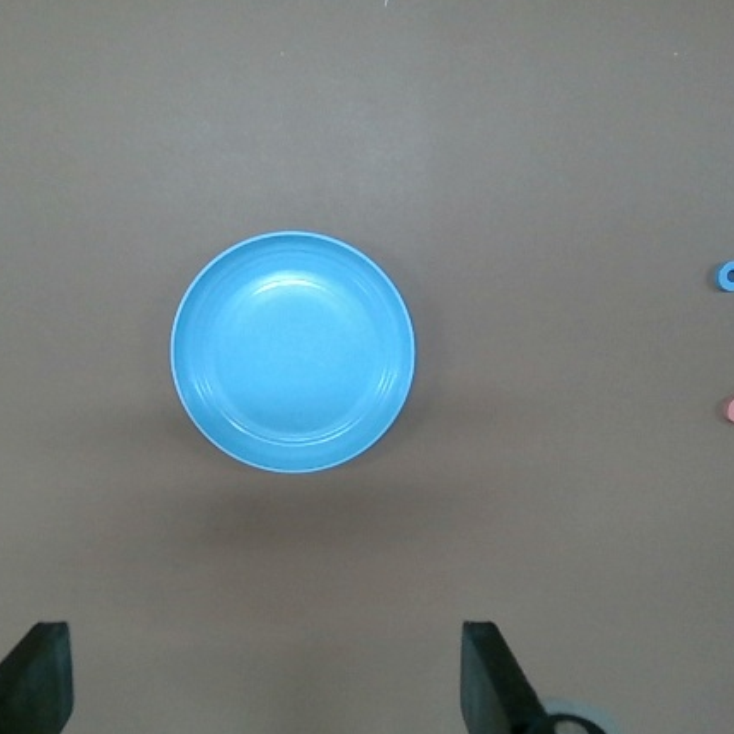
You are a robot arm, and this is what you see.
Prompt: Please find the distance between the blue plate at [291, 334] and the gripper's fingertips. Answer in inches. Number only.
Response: 15.7

